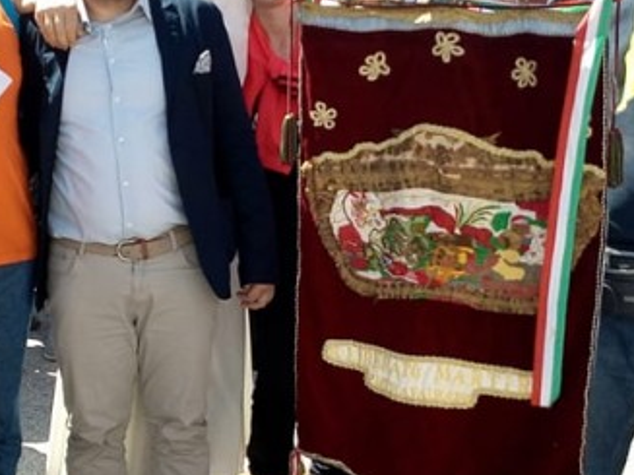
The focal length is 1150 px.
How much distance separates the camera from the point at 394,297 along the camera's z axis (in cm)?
316

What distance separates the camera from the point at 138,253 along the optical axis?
134 inches

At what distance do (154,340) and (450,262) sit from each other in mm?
978

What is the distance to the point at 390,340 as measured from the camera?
318 cm

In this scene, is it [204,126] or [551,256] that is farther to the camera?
[204,126]

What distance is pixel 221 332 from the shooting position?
403cm

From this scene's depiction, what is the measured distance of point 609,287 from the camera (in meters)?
3.07

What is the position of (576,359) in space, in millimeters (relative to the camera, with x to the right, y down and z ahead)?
(655, 313, 3017)

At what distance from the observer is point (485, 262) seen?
3057 mm

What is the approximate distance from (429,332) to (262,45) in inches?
52.5

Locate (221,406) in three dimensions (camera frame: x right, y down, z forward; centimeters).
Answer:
(-34, 61, 413)

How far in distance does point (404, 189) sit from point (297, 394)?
0.70m

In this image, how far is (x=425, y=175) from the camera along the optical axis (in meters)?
3.05

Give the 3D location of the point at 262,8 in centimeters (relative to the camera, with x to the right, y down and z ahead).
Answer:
(-19, -78, 397)

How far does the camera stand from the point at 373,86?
306 cm

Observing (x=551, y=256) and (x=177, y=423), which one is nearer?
(x=551, y=256)

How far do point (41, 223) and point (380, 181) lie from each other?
42.3 inches

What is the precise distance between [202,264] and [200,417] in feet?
1.71

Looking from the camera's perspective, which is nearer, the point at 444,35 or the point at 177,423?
the point at 444,35

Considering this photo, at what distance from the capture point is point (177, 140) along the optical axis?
3.37 meters

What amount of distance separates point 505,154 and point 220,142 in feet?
3.08
